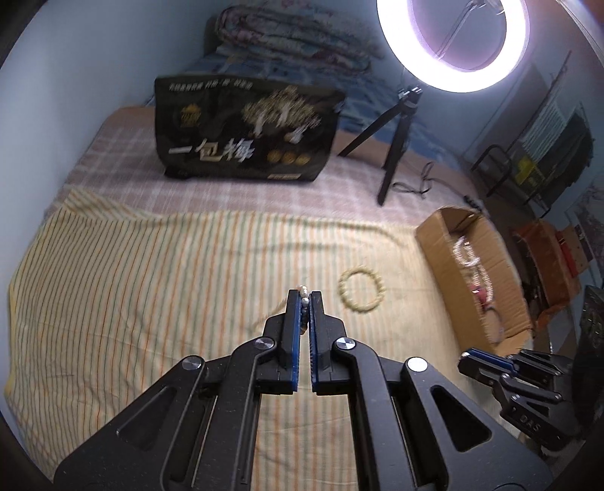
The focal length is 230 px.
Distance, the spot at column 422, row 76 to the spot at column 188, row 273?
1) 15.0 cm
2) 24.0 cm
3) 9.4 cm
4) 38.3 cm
4
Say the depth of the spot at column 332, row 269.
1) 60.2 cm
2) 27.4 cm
2
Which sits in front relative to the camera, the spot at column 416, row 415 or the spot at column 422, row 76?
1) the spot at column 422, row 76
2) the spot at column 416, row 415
2
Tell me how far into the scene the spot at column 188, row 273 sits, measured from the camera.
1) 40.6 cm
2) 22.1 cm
2
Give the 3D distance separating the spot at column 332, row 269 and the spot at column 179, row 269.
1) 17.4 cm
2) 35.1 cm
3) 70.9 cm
1
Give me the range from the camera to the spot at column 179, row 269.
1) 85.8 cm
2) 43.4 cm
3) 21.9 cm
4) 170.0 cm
3
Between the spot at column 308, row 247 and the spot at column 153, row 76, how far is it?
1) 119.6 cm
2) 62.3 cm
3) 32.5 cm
2
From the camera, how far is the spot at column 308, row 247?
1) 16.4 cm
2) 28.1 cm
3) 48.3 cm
2
